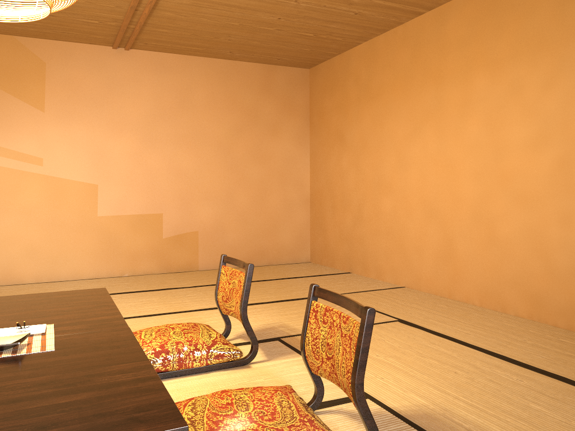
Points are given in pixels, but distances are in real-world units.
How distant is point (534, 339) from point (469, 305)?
3.13 feet

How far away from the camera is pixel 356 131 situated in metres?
5.47

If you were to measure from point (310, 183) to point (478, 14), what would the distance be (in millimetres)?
3063

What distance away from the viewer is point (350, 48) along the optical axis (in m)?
5.49

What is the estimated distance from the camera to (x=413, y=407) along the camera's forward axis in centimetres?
213

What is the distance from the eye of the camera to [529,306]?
3558 mm

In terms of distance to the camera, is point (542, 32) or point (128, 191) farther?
point (128, 191)

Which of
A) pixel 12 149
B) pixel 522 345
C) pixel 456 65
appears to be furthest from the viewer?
pixel 12 149

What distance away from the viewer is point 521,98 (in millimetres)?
3553

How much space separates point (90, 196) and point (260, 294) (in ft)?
7.40

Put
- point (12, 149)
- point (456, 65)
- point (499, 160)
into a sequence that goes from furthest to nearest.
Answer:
point (12, 149), point (456, 65), point (499, 160)

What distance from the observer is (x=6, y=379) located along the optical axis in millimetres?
1523

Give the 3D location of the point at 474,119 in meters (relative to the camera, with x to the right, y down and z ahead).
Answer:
(1.48, -0.84, 3.96)

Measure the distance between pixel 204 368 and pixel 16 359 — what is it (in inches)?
40.4

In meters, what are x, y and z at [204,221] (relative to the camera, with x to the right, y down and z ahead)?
(-0.99, -0.04, 5.91)

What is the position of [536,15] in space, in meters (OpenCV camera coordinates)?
(1.71, -1.45, 3.43)

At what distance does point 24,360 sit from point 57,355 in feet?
0.33

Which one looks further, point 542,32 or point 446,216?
point 446,216

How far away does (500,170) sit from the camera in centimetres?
375

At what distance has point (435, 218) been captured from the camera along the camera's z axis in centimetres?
440

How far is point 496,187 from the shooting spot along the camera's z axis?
3784 millimetres

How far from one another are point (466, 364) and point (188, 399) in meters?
1.54

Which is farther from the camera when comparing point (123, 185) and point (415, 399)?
point (123, 185)
